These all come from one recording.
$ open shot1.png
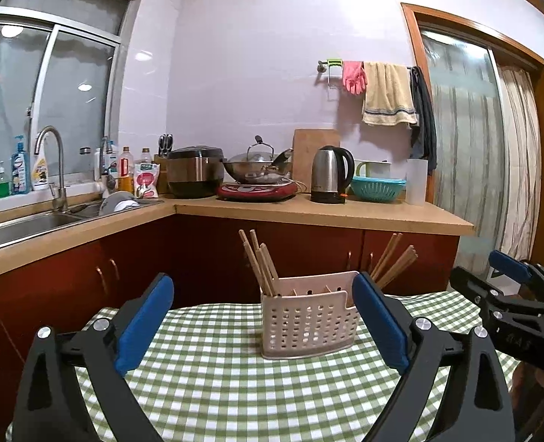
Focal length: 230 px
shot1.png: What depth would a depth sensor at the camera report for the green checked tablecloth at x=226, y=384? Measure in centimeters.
It's about 31.0 centimetres away.
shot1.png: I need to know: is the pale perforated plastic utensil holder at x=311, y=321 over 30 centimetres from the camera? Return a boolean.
True
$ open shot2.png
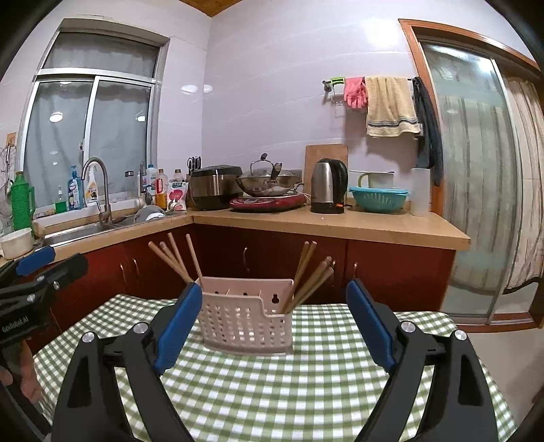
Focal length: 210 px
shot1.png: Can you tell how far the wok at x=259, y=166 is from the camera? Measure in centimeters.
It's 93.6 centimetres away.
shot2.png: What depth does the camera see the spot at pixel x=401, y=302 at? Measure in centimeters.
Somewhere near 56.7 centimetres.
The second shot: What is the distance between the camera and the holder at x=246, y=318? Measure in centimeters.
Roughly 33.8 centimetres.
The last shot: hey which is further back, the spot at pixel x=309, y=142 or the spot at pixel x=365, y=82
I'd go with the spot at pixel x=309, y=142.
